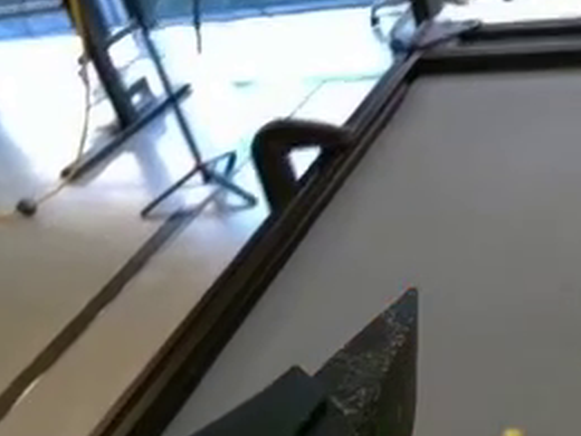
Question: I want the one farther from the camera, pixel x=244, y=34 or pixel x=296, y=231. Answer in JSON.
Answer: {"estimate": "pixel x=244, y=34"}

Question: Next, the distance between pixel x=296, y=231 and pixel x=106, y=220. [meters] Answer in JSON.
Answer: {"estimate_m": 2.1}

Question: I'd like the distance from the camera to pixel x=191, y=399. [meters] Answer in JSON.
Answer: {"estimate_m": 0.4}

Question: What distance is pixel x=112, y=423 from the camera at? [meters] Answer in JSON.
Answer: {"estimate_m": 0.4}

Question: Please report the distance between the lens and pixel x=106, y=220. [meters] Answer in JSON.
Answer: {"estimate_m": 2.5}

